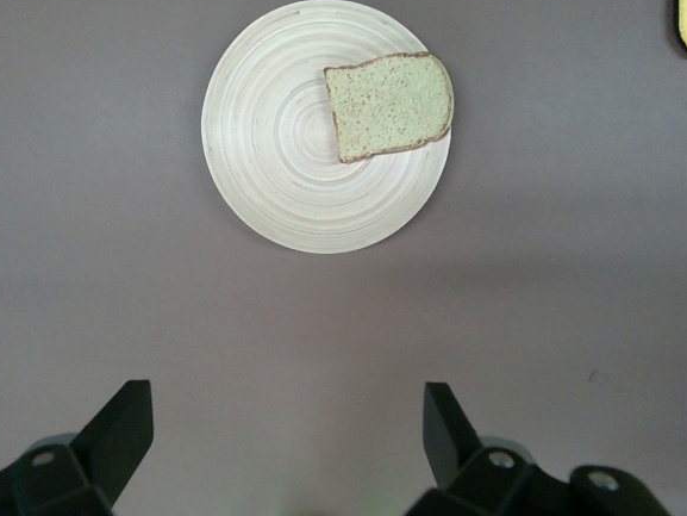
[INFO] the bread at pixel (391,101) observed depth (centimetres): 54
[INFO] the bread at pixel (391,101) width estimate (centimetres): 14
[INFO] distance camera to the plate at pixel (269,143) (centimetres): 59
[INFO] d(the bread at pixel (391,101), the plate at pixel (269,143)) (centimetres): 16
